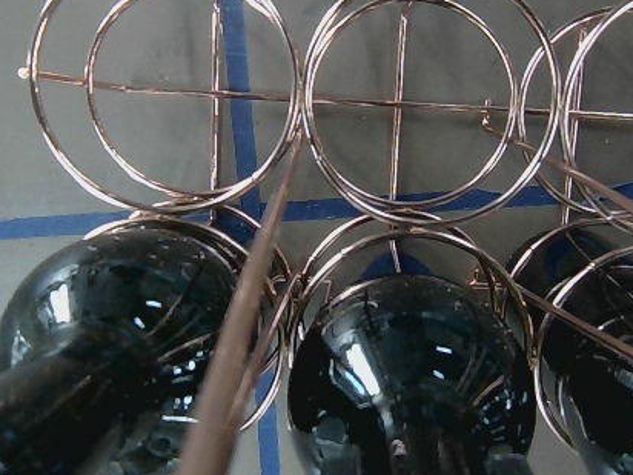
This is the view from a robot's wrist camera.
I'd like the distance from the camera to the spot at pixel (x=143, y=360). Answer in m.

It's roughly 0.17m from the lens.

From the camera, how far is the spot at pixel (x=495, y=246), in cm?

The camera is 35cm from the spot at pixel (x=495, y=246).

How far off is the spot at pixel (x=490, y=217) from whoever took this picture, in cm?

Its depth is about 35cm.

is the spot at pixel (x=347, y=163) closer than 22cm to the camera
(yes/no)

no

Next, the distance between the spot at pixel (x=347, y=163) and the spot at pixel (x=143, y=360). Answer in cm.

Looks like 20cm.

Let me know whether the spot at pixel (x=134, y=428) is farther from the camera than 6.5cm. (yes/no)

yes

